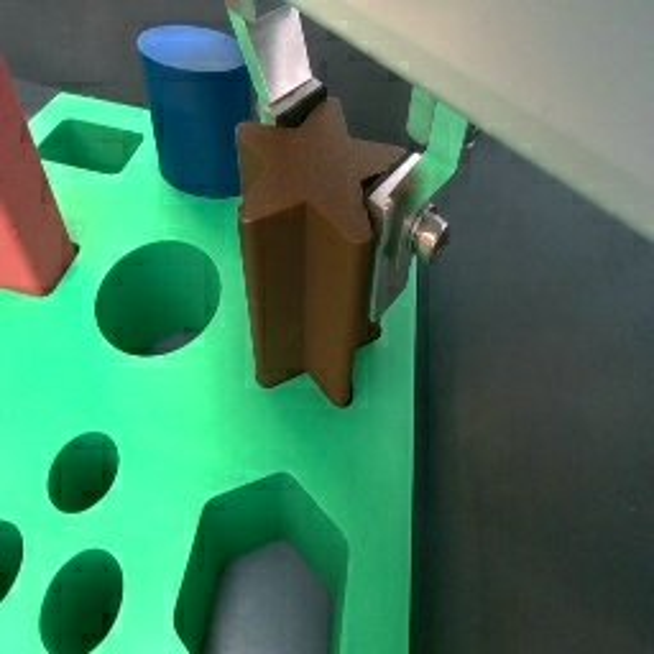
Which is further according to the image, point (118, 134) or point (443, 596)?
point (118, 134)

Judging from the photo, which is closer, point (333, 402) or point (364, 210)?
point (364, 210)

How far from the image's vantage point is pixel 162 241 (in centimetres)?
19.3

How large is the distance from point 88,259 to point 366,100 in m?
0.216

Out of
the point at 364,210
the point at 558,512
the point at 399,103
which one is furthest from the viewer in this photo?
the point at 399,103

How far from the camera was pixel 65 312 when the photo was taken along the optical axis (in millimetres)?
168

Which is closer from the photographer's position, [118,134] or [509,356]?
[509,356]

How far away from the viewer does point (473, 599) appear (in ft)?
0.476

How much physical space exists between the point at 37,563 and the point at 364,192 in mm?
126

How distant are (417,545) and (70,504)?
13.7 centimetres

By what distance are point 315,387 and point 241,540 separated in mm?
51

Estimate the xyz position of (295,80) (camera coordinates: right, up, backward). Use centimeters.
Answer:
(-0.8, 6.3, -13.6)

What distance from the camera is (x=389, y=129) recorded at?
1.018ft

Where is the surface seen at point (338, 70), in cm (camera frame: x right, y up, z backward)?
(1.4, 14.6, -30.0)

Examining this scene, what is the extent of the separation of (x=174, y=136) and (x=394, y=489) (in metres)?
0.157

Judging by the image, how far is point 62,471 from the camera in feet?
0.445

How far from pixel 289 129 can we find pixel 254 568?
121 millimetres

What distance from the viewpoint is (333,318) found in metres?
0.129

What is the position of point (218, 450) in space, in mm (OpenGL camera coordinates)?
(-35, -33, -139)

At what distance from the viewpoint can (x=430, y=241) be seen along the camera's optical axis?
4.45 inches

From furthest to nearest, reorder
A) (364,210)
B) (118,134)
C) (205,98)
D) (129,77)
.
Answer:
(129,77)
(118,134)
(205,98)
(364,210)

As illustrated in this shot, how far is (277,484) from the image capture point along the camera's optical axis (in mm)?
139

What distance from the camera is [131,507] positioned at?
4.97 inches
